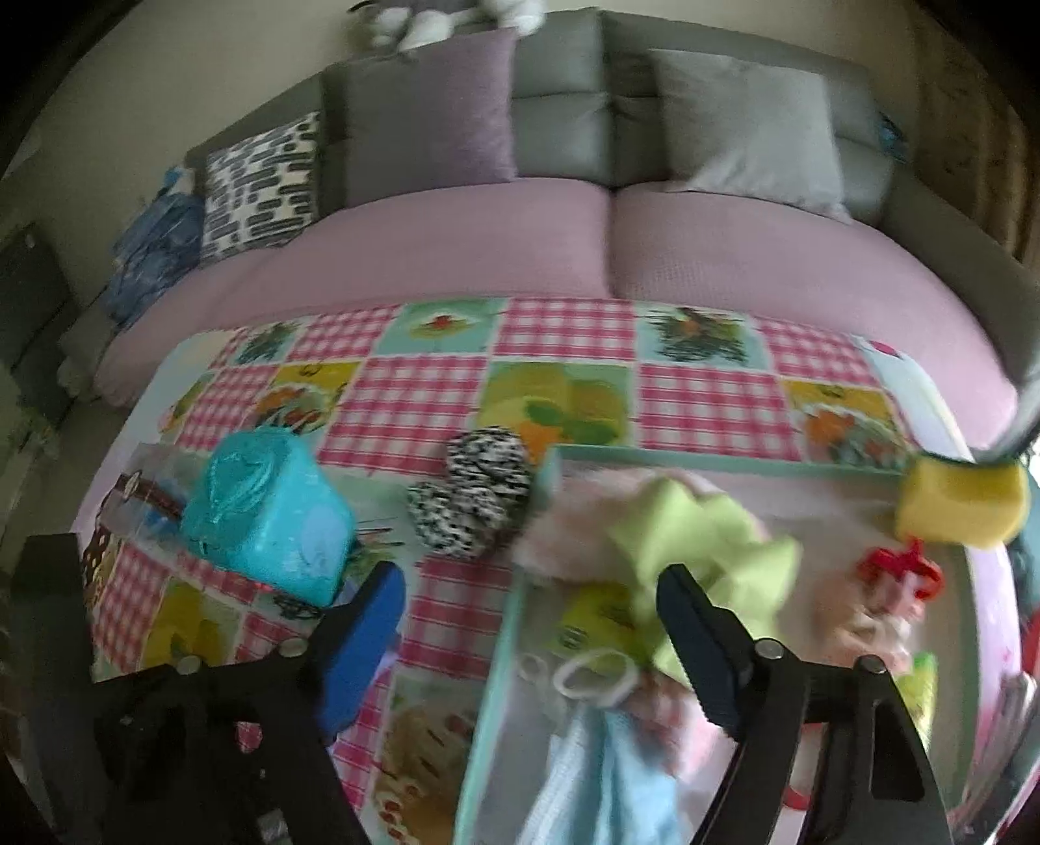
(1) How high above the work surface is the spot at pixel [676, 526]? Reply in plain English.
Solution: Its height is 7.3 centimetres.
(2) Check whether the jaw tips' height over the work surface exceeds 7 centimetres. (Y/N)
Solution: Y
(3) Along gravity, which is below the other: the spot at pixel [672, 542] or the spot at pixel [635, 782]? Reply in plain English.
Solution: It's the spot at pixel [635, 782].
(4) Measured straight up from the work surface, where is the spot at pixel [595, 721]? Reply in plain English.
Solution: It's 2.4 centimetres up.
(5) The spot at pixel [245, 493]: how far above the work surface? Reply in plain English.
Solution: Its height is 8.8 centimetres.
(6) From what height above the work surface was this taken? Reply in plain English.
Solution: The camera is at 21.6 centimetres.
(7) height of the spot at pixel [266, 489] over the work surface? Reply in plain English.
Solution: It's 8.6 centimetres up.
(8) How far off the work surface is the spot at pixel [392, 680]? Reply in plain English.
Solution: It's 0.0 centimetres up.
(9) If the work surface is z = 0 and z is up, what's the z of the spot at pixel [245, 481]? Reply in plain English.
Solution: It's 8.9 centimetres up.
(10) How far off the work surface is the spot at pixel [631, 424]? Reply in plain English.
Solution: It's 0.0 centimetres up.
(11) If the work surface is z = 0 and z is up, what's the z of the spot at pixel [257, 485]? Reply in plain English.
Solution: Its height is 8.7 centimetres.
